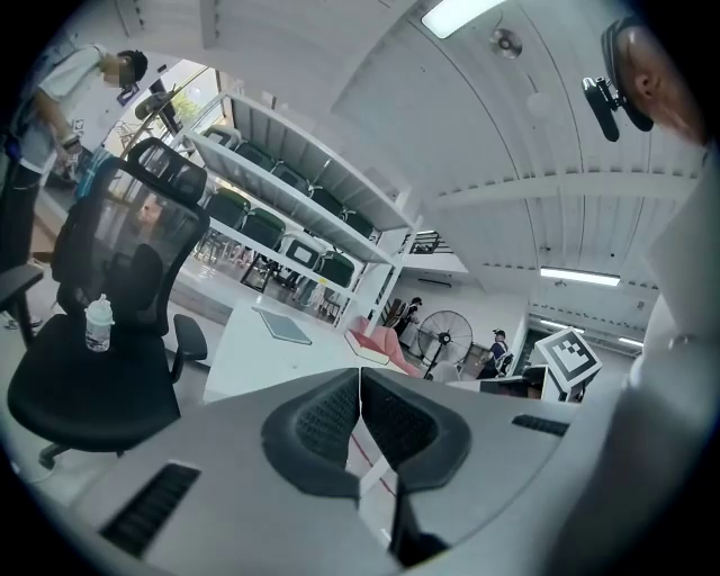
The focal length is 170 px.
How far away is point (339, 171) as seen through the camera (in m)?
1.31

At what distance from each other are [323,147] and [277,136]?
46.7cm

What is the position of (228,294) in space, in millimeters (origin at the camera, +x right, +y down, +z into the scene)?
(-942, 66, 1053)

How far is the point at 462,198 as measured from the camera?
209.7cm

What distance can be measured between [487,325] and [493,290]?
1071 millimetres

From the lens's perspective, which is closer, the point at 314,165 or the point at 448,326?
the point at 314,165

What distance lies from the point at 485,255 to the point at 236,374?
433.2cm

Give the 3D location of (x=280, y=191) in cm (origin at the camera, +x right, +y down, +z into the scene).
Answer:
(-60.6, -71.6, 114.5)

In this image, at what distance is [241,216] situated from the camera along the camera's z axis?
3.440 ft

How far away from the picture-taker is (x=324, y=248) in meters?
1.43

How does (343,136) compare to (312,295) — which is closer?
(343,136)

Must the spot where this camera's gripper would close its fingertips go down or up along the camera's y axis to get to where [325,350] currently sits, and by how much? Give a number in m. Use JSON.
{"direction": "down", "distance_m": 0.209}

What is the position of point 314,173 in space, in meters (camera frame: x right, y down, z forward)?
(-0.448, -1.101, 1.483)

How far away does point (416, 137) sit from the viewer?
5.476 ft

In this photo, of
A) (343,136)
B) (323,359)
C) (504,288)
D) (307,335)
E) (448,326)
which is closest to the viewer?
(323,359)

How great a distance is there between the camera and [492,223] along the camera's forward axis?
7.662 feet

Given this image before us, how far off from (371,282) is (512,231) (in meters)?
2.52

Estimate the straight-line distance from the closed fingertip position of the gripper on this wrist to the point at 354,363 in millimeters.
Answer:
605

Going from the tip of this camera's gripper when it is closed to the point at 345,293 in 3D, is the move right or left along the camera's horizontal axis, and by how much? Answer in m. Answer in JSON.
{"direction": "left", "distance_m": 0.120}

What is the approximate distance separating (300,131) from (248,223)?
803 mm

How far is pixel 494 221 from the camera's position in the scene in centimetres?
226.0

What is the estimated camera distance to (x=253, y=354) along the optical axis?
1.184 feet

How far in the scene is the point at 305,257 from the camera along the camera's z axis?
1.31 metres

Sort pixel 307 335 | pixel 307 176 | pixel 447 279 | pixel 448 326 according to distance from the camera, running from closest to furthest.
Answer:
pixel 307 335 → pixel 307 176 → pixel 448 326 → pixel 447 279

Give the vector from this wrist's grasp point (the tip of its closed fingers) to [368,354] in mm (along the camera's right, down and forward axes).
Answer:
(34, 290, 689)

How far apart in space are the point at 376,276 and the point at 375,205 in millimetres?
860

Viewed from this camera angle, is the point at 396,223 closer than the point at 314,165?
No
